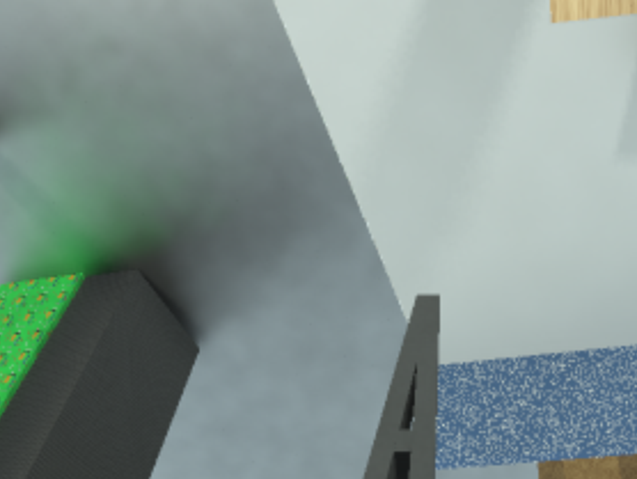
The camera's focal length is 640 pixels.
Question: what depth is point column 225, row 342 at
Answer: 6.5 ft.

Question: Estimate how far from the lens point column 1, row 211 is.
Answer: Around 5.6 ft.

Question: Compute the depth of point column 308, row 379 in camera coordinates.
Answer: It's about 6.7 ft away.

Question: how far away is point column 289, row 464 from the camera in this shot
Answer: 8.1 ft from the camera.

